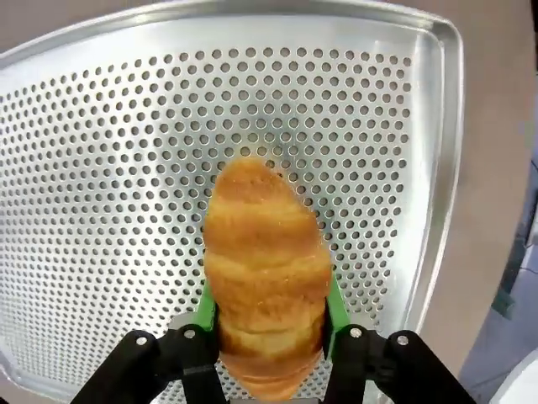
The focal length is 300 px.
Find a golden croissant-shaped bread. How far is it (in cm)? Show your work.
Pixel: (267, 260)
Endpoints: (209, 280), (330, 277)
Span in the image = √((330 − 209)² + (280 − 277)²) = 121 px
Real span ≈ 4.7 cm
Distance from the camera = focal length × real span ÷ span in the image = 300 × 4.7 ÷ 121 = 11.7 cm
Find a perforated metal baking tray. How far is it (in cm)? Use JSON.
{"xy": [128, 108], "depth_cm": 14.0}
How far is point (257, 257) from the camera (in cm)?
10.8
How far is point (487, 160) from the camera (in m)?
0.16
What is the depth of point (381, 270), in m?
0.18
